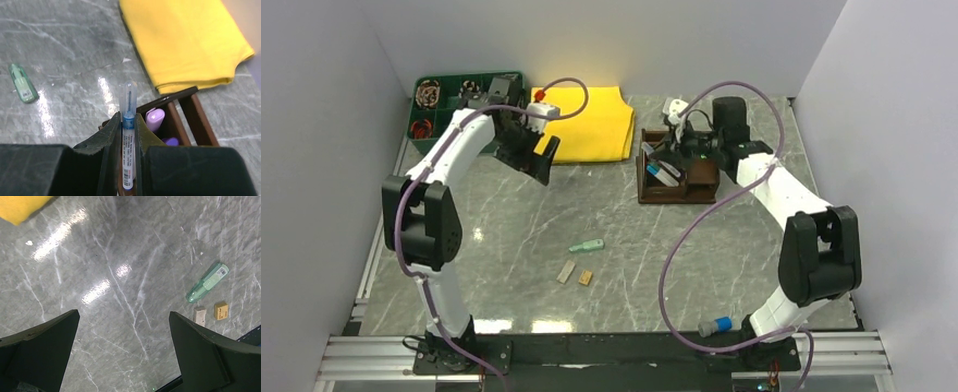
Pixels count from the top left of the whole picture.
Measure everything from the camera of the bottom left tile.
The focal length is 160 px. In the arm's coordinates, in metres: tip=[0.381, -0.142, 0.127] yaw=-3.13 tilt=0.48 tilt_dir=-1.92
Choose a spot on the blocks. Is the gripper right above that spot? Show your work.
Blocks: pixel (220, 310)
Spot straight below the gripper: (113, 275)
Error right in the image ≈ 0.205 m
Error up in the image ≈ -0.079 m
Image right, in the arm's axes = (cos(yaw), sin(yaw)) = (cos(-3.13), sin(-3.13)) = (-1.000, -0.012)
Image up, in the arm's axes = (-sin(yaw), cos(yaw)) = (0.012, -1.000)
Move = error right × image right + error up × image up = 0.205 × (-1.000, -0.012) + (-0.079) × (0.012, -1.000) = (-0.206, 0.077) m
Target = tip + move = (0.381, -0.142) + (-0.206, 0.077) = (0.175, -0.065) m
Distance to move = √((-0.206)² + 0.077²) = 0.220 m
Lined up (within 0.02 m)? 0.220 ≥ 0.02, so no
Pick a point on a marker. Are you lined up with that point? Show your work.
Marker: pixel (207, 282)
Spot straight below the gripper: (113, 275)
Error right in the image ≈ 0.161 m
Error up in the image ≈ -0.017 m
Image right, in the arm's axes = (cos(yaw), sin(yaw)) = (cos(-3.13), sin(-3.13)) = (-1.000, -0.012)
Image up, in the arm's axes = (-sin(yaw), cos(yaw)) = (0.012, -1.000)
Move = error right × image right + error up × image up = 0.161 × (-1.000, -0.012) + (-0.017) × (0.012, -1.000) = (-0.161, 0.015) m
Target = tip + move = (0.381, -0.142) + (-0.161, 0.015) = (0.220, -0.127) m
Distance to move = √((-0.161)² + 0.015²) = 0.162 m
Lined up (within 0.02 m)? 0.162 ≥ 0.02, so no
